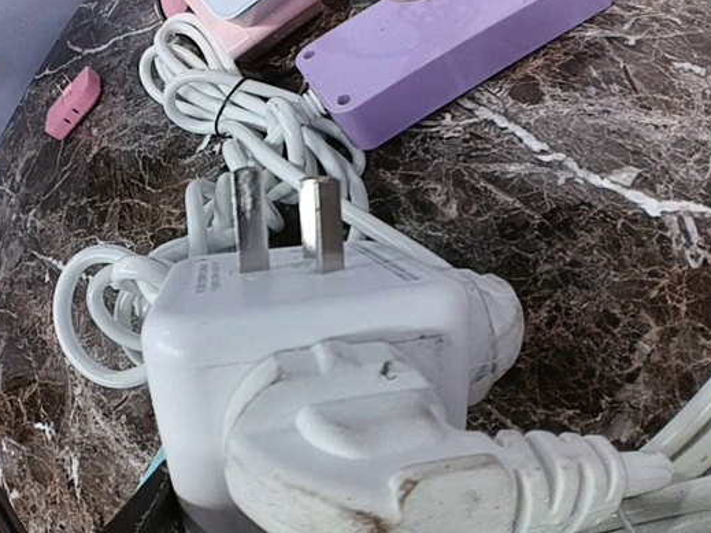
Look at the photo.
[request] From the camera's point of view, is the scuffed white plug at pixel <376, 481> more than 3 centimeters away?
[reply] yes
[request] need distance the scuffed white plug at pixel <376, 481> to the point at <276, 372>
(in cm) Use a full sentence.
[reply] The scuffed white plug at pixel <376, 481> and the point at <276, 372> are 2.3 centimeters apart.
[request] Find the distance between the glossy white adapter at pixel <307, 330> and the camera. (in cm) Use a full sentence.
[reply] The estimated depth of the glossy white adapter at pixel <307, 330> from the camera is 6.9 centimeters.
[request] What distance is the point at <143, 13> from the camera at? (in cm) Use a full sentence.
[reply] The z-distance from the camera to the point at <143, 13> is 38.1 centimeters.
